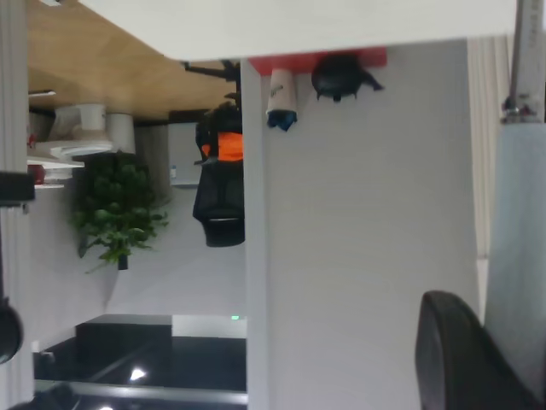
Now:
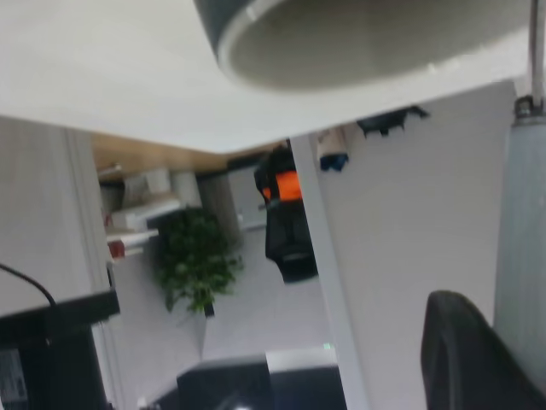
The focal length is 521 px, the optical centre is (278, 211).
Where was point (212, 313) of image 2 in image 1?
[125, 267]
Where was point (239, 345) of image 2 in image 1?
[148, 301]
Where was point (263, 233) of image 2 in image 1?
[194, 192]
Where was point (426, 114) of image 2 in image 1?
[380, 88]
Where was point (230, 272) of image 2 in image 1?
[153, 226]
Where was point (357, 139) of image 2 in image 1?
[309, 101]
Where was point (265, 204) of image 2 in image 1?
[202, 160]
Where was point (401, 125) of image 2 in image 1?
[354, 94]
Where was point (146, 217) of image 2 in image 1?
[73, 153]
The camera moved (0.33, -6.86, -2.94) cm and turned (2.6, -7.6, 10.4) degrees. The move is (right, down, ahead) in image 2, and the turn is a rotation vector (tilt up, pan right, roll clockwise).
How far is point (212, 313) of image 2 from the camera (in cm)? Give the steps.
Same point in image 1: (125, 267)
Lens distortion: small
Without the rotation = (125, 267) rotated by (-2.6, 7.6, -10.4) degrees = (211, 309)
Parallax in y = 309 - 313 = -4 px, too small to triangulate
Depth by eye ≈ 519.6 cm
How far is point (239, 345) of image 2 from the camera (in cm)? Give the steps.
Same point in image 1: (148, 301)
Lens distortion: small
Without the rotation = (148, 301) rotated by (-2.6, 7.6, -10.4) degrees = (238, 339)
Parallax in y = 339 - 345 = -6 px, too small to triangulate
Depth by eye ≈ 509.0 cm
